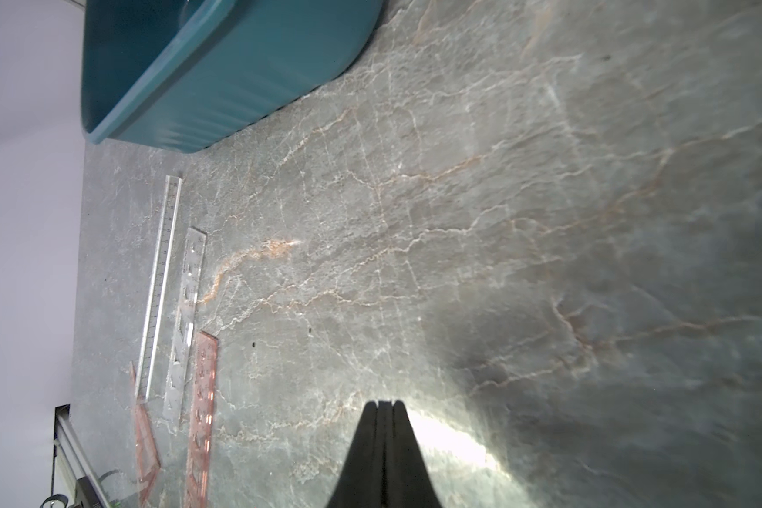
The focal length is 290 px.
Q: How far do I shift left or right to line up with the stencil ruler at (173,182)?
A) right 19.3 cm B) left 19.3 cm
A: B
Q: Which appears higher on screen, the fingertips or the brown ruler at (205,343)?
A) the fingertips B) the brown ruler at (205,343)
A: B
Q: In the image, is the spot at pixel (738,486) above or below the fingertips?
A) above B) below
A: B
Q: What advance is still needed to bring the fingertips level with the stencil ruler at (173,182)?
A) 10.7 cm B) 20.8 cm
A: B
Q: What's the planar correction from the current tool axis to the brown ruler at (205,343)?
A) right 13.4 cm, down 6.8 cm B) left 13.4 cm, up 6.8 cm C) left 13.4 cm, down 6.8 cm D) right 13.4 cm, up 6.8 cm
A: C
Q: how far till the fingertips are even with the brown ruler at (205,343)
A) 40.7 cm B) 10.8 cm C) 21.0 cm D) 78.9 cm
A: B
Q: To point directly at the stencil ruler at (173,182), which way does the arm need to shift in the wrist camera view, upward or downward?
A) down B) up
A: B
